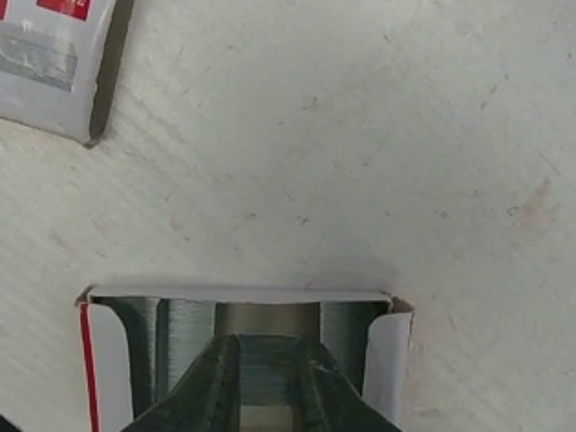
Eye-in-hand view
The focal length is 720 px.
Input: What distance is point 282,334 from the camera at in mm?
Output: Roughly 155 millimetres.
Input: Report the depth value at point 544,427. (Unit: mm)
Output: Roughly 171 millimetres.
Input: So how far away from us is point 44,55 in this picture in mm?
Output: Roughly 136 millimetres.
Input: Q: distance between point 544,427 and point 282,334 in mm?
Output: Roughly 70 millimetres.
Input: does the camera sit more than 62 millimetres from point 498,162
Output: Yes.
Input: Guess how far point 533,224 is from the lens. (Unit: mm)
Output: Roughly 156 millimetres.
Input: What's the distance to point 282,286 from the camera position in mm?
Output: Roughly 161 millimetres.
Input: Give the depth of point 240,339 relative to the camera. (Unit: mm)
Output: Roughly 153 millimetres.
